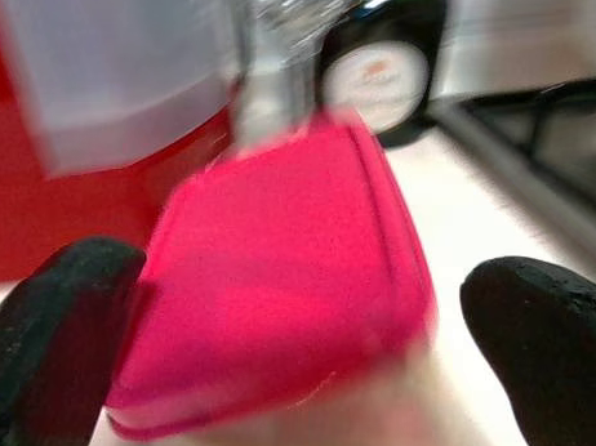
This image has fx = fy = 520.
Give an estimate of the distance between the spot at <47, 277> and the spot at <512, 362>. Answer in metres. 0.076 meters
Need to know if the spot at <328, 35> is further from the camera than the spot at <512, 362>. Yes
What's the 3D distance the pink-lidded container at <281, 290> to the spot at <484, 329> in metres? 0.038 meters
